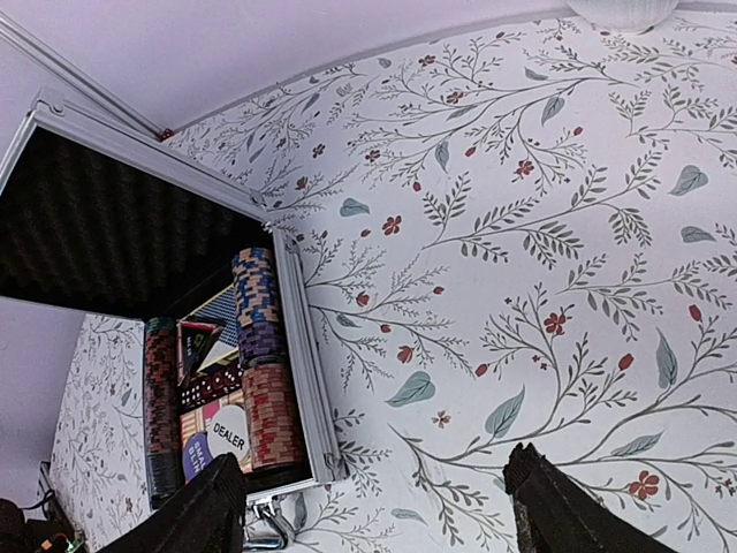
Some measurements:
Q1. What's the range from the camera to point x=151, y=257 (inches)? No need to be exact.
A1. The camera is 12 inches from point x=151, y=257.

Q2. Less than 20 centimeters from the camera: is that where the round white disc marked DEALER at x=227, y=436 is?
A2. No

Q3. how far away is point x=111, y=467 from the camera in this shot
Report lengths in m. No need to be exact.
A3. I'd estimate 0.38 meters.

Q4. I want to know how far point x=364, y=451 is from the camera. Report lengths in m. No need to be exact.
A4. About 0.24 meters from the camera.

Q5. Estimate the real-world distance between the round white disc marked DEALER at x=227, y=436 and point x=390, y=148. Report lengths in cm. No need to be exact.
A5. 27 centimeters or so.

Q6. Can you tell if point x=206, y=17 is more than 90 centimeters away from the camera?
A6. No

